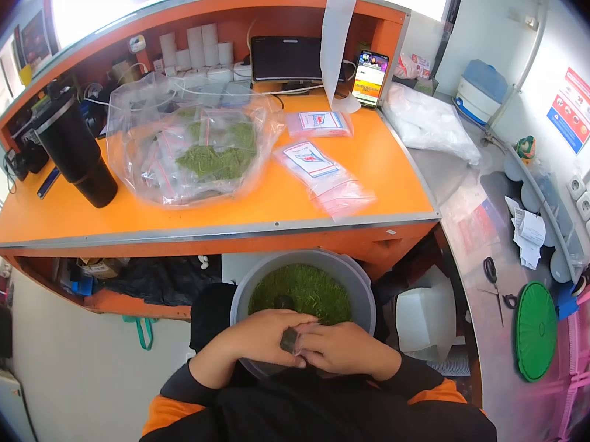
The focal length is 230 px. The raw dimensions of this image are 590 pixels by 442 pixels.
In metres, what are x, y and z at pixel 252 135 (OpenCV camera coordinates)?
(-0.072, -0.147, 0.364)

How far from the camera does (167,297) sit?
89.3 cm

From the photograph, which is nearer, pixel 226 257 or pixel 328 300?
pixel 328 300

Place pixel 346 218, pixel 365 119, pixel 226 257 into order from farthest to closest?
pixel 226 257
pixel 365 119
pixel 346 218

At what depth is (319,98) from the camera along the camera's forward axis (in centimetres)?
54.3

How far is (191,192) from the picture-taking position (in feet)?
0.93

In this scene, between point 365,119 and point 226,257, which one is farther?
point 226,257

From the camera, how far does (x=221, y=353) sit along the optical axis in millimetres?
249

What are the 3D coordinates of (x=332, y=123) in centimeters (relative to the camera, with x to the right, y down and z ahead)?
(7.9, -20.5, 43.9)

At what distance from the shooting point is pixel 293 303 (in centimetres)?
49.4

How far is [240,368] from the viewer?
0.31 meters

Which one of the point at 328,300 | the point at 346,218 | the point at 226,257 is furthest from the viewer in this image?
the point at 226,257

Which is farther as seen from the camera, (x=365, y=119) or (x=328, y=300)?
(x=365, y=119)

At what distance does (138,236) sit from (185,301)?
72.8cm

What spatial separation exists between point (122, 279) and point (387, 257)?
1.19 m

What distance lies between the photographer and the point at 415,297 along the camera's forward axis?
0.59 metres

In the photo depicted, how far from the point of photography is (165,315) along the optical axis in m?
0.85

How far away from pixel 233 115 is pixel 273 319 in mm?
364

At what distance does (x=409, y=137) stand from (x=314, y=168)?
31.5 cm

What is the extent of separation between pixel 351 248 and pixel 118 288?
3.754ft

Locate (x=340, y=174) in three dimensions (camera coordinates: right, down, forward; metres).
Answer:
(0.077, -0.079, 0.372)

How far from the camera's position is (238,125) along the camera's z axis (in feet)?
1.18

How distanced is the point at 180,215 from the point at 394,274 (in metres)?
1.06
